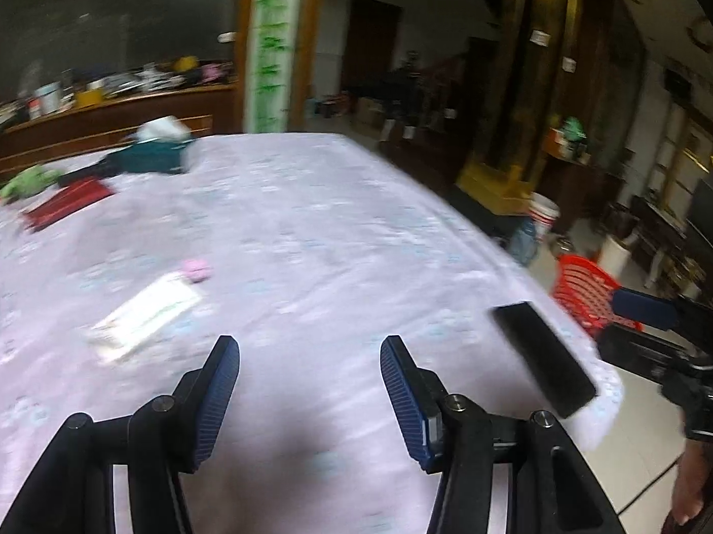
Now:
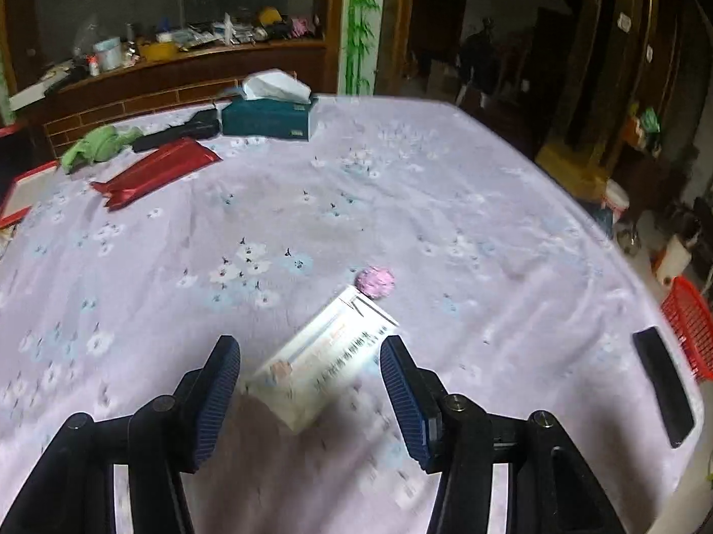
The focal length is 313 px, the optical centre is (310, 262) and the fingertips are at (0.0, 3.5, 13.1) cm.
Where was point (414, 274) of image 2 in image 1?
[232, 265]
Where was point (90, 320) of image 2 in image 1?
[7, 304]
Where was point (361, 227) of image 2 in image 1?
[200, 235]
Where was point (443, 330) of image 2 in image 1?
[243, 305]
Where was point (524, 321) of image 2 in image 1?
[334, 299]
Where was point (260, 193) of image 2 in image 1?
[136, 216]
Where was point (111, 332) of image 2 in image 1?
[18, 312]
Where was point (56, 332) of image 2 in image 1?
out of view
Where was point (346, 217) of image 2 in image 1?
[192, 229]
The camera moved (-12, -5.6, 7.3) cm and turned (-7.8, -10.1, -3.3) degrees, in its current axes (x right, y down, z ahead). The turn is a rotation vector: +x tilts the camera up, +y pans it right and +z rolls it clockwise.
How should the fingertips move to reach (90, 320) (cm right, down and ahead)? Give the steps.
In image 1: (7, 304)
Lens distortion: noticeable, but triangulation still works here
With the camera's turn undone = (7, 304) rotated by (7.8, 10.1, 3.3) degrees = (100, 245)
Disparity in y = 245 − 320 = -75 px
Pixels from centre = 245 − 262 = -17 px
Depth = (focal length × move down − pixels from centre × move ahead) / disparity = (313 × (-5.6) − (-17) × 7.3) / (-75) = (-1752.8 − (-124.1)) / (-75) = -1628.7 / (-75) = 21.7 cm
Right of the camera ≈ -19.0 cm
Down from the camera ≈ 5.0 cm
From the fingertips = (right, down, depth) − fingertips = (-19.0, 5.0, 21.7) − (0.0, 3.5, 13.1) = (-19.0, 1.5, 8.6) cm
Between the fingers? no
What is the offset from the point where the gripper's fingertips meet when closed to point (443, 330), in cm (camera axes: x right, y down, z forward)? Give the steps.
In image 1: (243, 305)
Lens distortion: too large to triangulate
Depth by eye ≈ 23.3 cm
Right of the camera ≈ 10.7 cm
Down from the camera ≈ 5.6 cm
From the fingertips = (right, down, depth) − fingertips = (10.7, 5.6, 23.3) − (0.0, 3.5, 13.1) = (10.7, 2.1, 10.2) cm
Between the fingers? no
